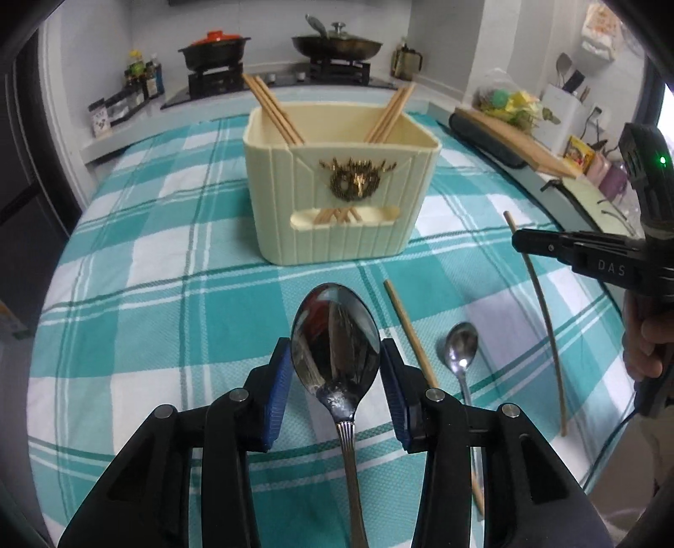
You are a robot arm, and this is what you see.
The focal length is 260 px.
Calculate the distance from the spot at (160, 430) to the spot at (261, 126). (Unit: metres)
I'd say 0.254 m.

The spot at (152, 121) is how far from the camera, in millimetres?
The camera is 430 mm from the spot at (152, 121).

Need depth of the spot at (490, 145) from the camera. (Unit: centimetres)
The spot at (490, 145) sits about 45.2 cm away.

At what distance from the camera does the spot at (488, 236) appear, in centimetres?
The camera is 30.7 cm from the spot at (488, 236).

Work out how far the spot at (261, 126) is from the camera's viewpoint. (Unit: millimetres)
Close to 216 mm.

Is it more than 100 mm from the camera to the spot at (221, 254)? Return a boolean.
true

